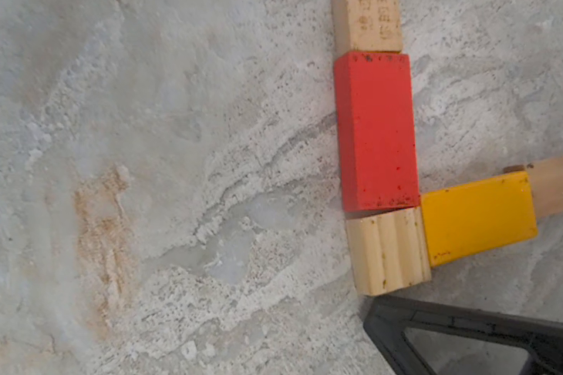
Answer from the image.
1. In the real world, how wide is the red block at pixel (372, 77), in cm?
I'd put it at 3.2 centimeters.
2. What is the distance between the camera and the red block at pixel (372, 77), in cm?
It's 20.9 centimeters away.
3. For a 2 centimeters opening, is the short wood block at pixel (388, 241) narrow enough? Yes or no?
No.
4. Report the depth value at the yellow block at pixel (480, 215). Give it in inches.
It's roughly 8.9 inches from the lens.
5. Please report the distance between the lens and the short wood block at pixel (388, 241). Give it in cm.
Roughly 20.9 centimeters.
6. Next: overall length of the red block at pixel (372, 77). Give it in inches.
It's 2.3 inches long.
